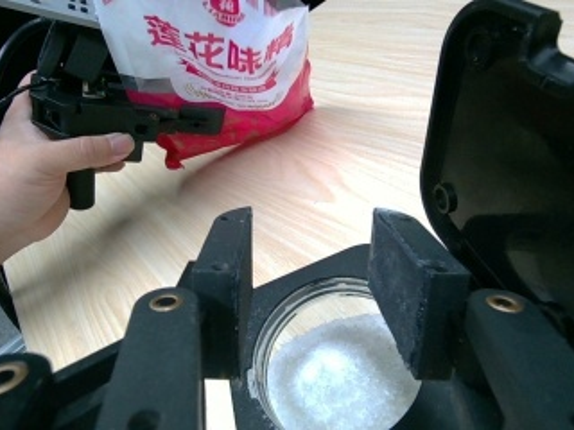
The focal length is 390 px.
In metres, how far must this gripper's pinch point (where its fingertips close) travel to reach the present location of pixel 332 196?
0.184

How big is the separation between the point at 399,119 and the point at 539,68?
262mm

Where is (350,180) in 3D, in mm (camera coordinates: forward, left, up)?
(299, -48, 27)

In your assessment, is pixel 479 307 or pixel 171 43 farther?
pixel 171 43

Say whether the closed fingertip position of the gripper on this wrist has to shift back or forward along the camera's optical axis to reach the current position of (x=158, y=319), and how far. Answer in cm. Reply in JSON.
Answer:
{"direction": "back", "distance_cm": 4.8}

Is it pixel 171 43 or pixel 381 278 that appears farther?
pixel 171 43

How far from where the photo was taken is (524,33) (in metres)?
0.082

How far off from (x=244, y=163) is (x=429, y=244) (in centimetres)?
29.2

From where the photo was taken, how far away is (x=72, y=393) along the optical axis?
0.204 ft

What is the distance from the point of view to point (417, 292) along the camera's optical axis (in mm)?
77

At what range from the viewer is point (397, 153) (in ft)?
0.995

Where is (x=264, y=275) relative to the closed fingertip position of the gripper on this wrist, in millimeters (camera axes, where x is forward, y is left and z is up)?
(151, 22, -34)

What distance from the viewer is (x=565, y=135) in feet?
0.264

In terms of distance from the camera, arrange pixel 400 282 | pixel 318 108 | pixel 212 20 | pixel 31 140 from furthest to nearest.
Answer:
pixel 318 108
pixel 31 140
pixel 212 20
pixel 400 282

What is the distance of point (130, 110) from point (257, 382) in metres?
0.213

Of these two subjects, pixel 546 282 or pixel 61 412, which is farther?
pixel 546 282

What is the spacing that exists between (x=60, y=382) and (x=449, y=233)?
0.116 m

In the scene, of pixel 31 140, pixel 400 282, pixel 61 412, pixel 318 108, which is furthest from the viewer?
pixel 318 108

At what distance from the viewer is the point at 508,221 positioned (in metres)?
0.104

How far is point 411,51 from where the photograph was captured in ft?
1.311

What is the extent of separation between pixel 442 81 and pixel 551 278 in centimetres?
5.9

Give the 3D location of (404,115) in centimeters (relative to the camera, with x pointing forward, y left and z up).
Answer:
(33.1, -9.9, 8.4)

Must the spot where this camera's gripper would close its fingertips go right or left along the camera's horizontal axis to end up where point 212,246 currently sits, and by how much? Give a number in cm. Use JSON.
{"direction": "left", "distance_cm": 2.3}

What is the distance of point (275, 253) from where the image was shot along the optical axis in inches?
10.79

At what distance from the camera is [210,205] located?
33.6cm

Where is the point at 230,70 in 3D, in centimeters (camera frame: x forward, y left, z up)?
(25.5, 3.7, 9.5)

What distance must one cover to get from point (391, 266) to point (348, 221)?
0.183 m
